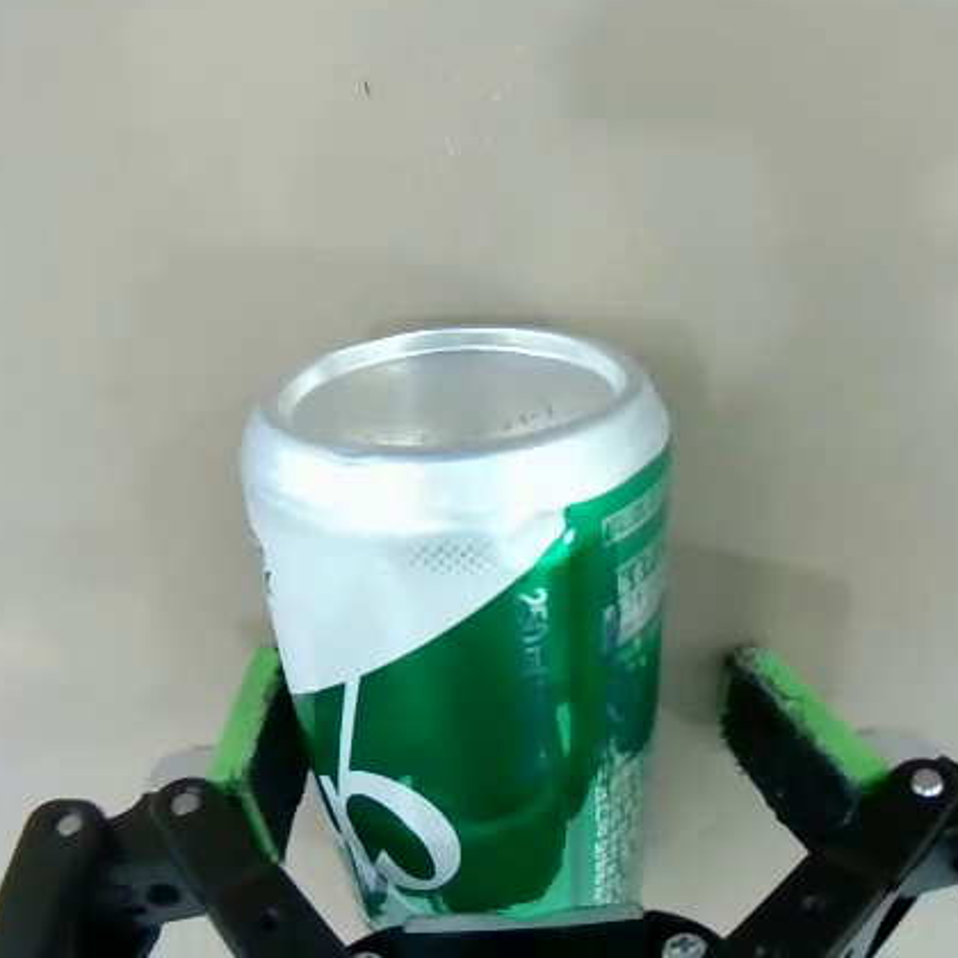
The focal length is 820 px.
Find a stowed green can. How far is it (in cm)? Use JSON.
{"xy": [455, 489], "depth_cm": 8.1}
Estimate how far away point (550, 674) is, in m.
0.089
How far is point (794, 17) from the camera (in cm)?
9.6
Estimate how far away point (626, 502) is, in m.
0.089
